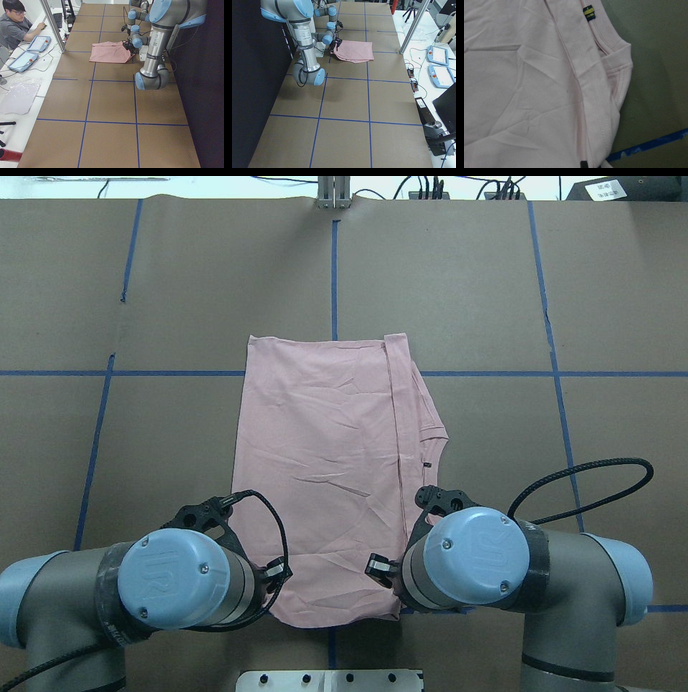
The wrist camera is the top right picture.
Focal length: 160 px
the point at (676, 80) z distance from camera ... 195 millimetres
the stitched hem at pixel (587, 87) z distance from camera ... 183 millimetres
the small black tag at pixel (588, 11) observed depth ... 197 millimetres
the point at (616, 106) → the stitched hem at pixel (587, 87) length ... 38 millimetres
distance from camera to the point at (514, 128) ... 215 millimetres
